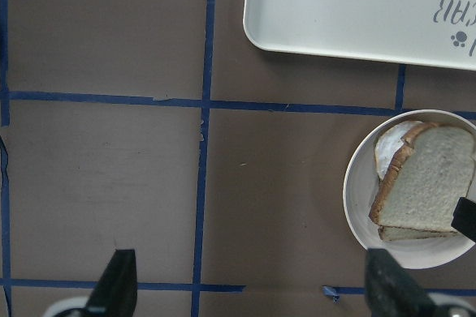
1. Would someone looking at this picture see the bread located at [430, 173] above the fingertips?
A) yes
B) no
A
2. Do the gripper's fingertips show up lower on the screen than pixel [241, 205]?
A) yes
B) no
A
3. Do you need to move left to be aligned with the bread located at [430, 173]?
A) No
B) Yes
A
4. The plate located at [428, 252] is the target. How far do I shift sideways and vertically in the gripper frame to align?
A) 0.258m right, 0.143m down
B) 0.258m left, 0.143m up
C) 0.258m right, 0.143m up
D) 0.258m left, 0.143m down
A
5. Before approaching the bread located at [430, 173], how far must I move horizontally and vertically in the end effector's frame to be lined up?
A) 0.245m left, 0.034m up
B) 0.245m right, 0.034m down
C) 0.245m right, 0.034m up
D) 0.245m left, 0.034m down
B
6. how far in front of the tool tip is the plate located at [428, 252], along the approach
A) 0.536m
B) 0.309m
B
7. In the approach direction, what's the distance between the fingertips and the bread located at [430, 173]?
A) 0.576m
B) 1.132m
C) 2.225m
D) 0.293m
D
